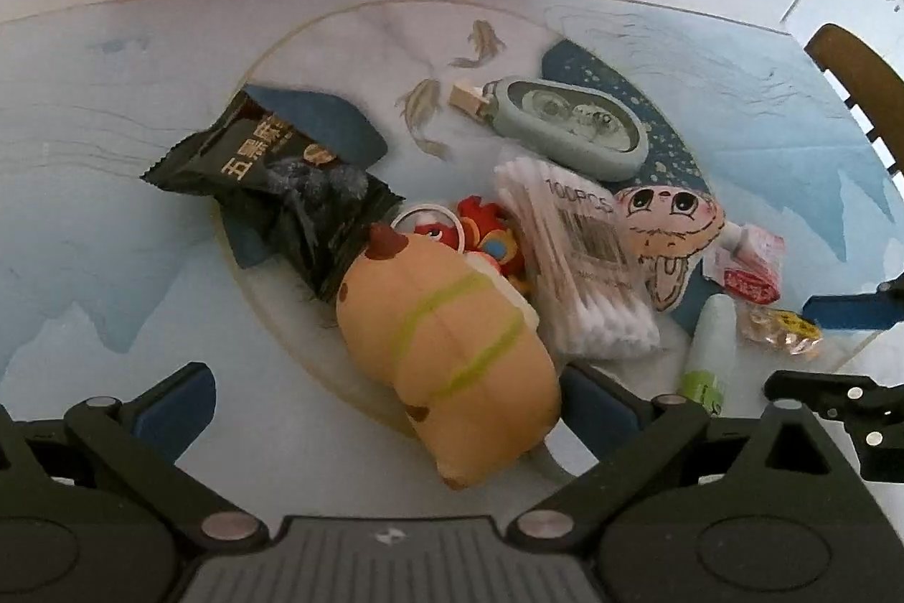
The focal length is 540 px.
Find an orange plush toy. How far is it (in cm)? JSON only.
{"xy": [450, 340], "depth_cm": 12.8}
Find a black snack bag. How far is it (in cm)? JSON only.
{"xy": [280, 190], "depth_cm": 16.8}
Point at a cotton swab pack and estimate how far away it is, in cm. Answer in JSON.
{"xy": [580, 277], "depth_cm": 16.7}
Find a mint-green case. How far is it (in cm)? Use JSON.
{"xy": [567, 127], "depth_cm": 23.4}
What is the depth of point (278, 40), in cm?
24.9
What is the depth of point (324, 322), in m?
0.178
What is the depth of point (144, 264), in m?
0.177
